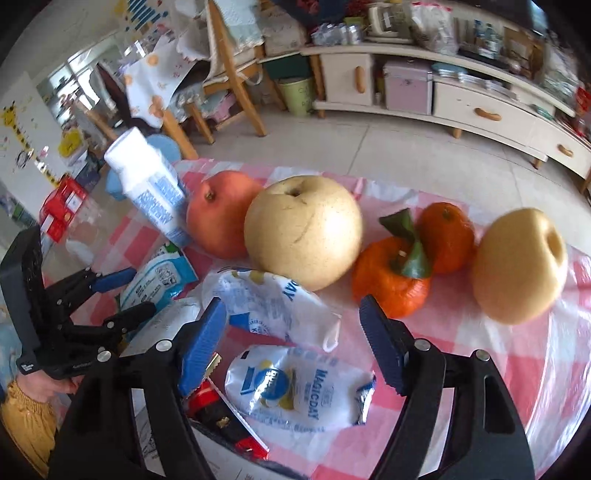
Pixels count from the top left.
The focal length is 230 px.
How far from the camera would you say the point at [129, 167] is, in cm?
Its depth is about 14.7cm.
For this image, determine the depth of the red wrapper @ [218, 413]. Report lengths in cm.
Depth: 12.0cm.
what is distance of the point at [220, 67] to the camera
Report lengths in cm.
Maybe 86.4cm.
Checking: how far is the point at [436, 328] from my camera right now, in cm?
12.9cm, roughly.
I want to know how far the point at [421, 315] is from the camera. Report lengths in cm.
13.8cm or so.
